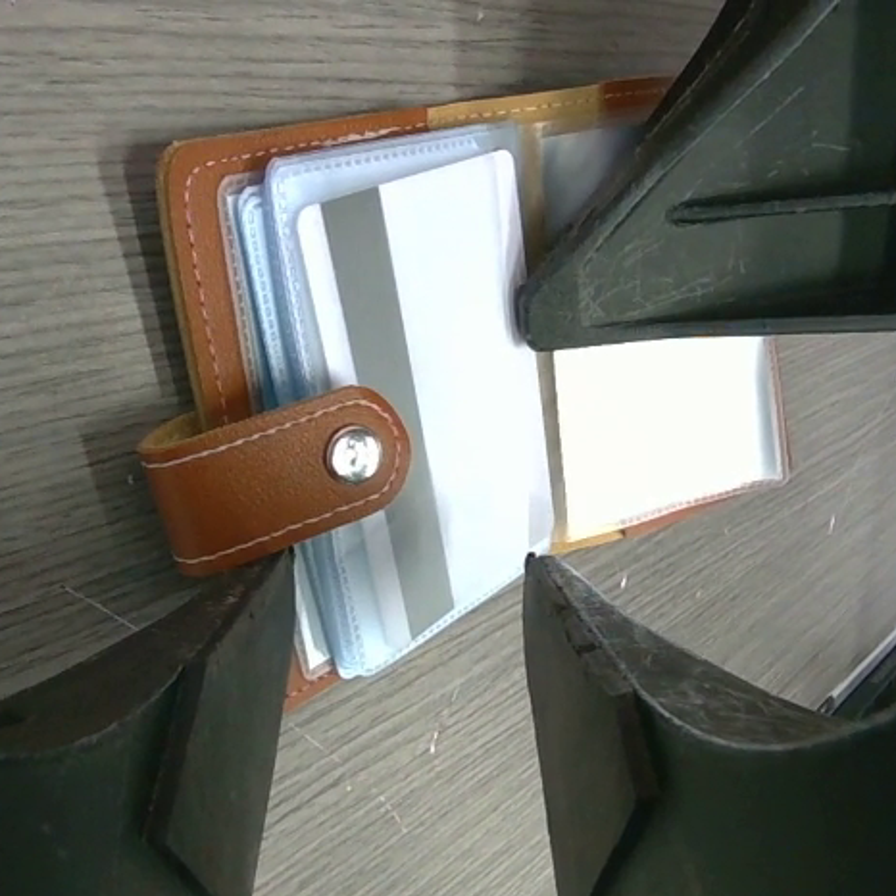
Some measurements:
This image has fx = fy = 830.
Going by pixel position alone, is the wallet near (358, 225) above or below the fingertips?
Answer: Above.
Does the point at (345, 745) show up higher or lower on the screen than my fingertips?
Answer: Lower.
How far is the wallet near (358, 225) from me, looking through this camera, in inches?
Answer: Approx. 5.4 inches.
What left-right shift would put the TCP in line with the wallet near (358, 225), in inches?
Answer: Left 0.3 inches.
